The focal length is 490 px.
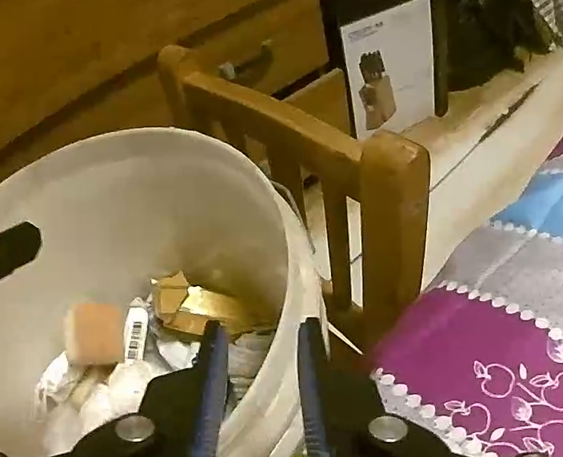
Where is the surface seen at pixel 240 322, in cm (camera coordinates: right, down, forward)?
(-3.0, 6.8, 35.2)

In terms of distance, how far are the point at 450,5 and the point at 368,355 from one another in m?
0.89

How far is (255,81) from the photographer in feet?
2.48

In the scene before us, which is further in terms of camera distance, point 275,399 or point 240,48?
point 240,48

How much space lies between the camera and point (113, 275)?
1.196 feet

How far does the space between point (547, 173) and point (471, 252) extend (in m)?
0.08

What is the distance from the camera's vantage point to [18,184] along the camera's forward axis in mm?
292

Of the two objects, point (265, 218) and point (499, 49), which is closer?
point (265, 218)

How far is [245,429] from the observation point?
171mm

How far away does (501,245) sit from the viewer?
242 mm

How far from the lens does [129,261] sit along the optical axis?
36.4cm

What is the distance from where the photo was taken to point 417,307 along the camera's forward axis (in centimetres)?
24.3

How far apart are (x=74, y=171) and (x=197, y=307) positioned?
0.420 feet

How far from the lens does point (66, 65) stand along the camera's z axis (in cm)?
53.5

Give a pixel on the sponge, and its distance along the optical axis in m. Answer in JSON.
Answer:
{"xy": [95, 331], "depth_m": 0.337}

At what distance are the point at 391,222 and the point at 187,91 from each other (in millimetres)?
197

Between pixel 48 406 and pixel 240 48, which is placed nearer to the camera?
pixel 48 406

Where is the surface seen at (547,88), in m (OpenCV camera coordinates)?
(0.663, -0.340, 1.055)
